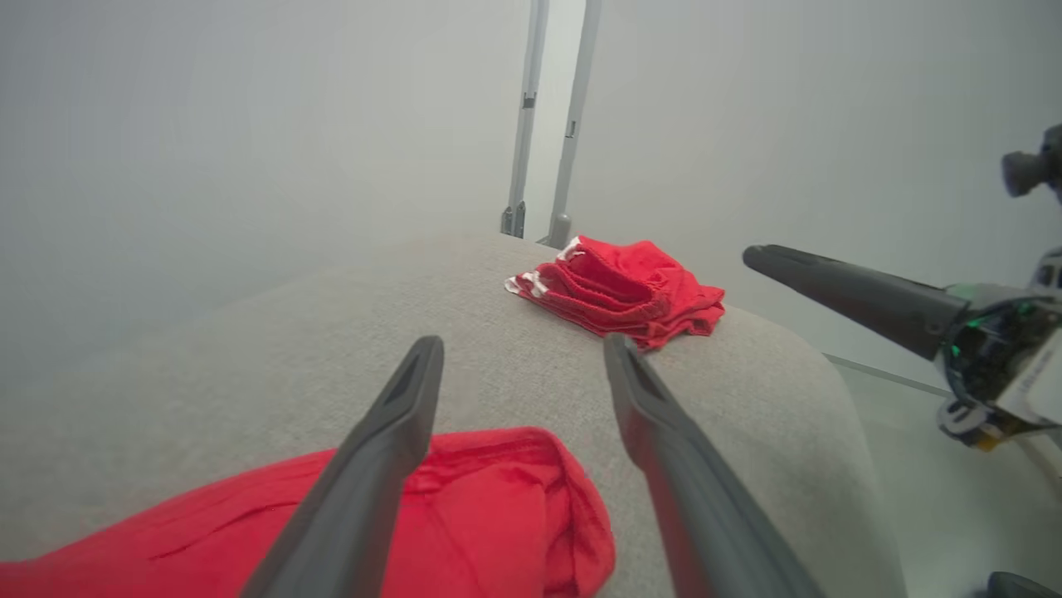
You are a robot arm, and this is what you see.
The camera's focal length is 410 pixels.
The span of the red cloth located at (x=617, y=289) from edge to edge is 15.4 centimetres.
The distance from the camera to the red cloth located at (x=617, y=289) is 33.6 centimetres.
